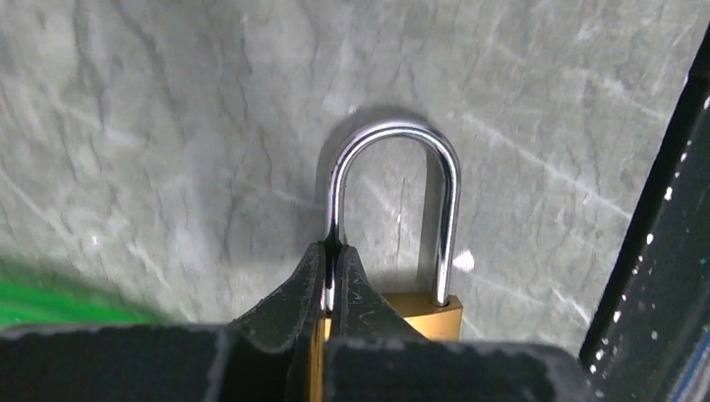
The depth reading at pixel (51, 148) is 12.3 cm.
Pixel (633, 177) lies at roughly 16.9 cm from the camera.
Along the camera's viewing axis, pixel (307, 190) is 14.4 cm out.
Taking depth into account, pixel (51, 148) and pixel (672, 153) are 22.1 cm apart.
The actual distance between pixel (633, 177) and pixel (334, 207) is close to 12.2 cm.
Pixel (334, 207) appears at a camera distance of 14.4 cm.
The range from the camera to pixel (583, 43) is 14.3 cm.
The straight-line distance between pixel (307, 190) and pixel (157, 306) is 6.8 cm.
